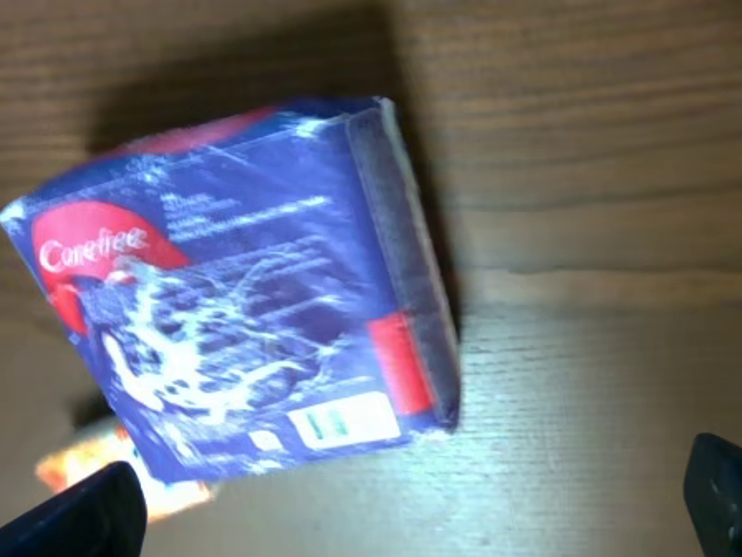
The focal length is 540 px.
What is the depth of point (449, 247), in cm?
21.4
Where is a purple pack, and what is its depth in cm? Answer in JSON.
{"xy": [224, 247], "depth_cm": 16.1}
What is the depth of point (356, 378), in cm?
17.7
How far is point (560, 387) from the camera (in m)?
0.234
